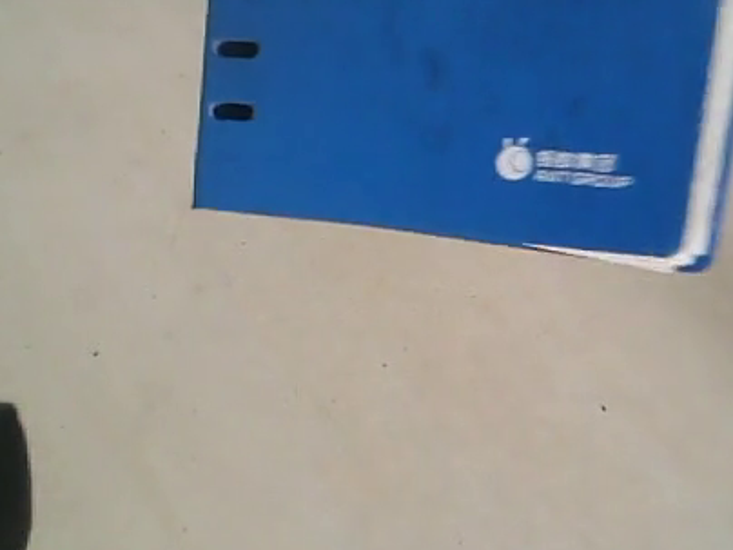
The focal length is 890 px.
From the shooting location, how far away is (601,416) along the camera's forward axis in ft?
1.367

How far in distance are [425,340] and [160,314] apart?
131mm

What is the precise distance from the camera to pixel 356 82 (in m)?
0.147

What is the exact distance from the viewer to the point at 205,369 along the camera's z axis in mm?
429

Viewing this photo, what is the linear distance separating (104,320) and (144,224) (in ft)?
0.206

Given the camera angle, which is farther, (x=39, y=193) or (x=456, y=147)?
(x=39, y=193)

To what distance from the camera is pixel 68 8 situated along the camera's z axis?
606 mm

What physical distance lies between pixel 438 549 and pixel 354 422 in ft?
0.224

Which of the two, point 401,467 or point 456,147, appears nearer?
point 456,147

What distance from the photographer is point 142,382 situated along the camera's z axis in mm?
426

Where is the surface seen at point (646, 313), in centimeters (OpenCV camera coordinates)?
(14.4, 2.0, 45.3)

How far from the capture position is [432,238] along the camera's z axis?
1.575 ft

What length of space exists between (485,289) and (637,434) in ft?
0.341

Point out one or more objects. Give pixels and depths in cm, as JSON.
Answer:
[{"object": "binder", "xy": [458, 15], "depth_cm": 13.8}]

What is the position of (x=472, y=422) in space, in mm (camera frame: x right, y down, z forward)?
(49, 68, 414)

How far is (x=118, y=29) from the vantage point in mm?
593

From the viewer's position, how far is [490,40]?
135 millimetres

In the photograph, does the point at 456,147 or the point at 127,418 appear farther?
the point at 127,418
